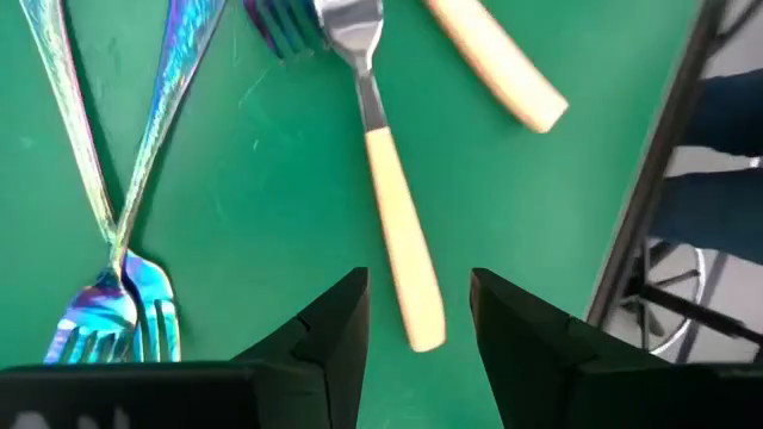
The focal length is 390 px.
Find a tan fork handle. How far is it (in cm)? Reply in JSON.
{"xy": [417, 287], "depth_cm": 17.4}
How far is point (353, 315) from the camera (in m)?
0.077
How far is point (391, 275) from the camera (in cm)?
18.6
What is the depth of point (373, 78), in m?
0.160
